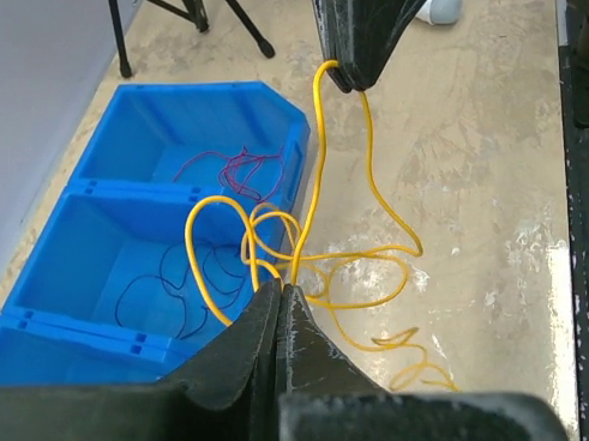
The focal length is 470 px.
The camera sees the spot at x=431, y=270 at a depth of 0.481 m.
The camera is separated from the spot at x=34, y=192 by 0.722 m.
The spot at x=49, y=231 and the spot at x=431, y=270 sit about 0.407 m from each other.
From where the picture was taken, the spot at x=96, y=381 is about 0.528 m away.
The camera sees the spot at x=49, y=231 at a depth of 0.506 m.
The camera sees the spot at x=578, y=95 at a depth of 0.516 m.
From the camera's viewpoint, the farther of the spot at x=517, y=212 and the spot at x=553, y=43 is the spot at x=553, y=43.
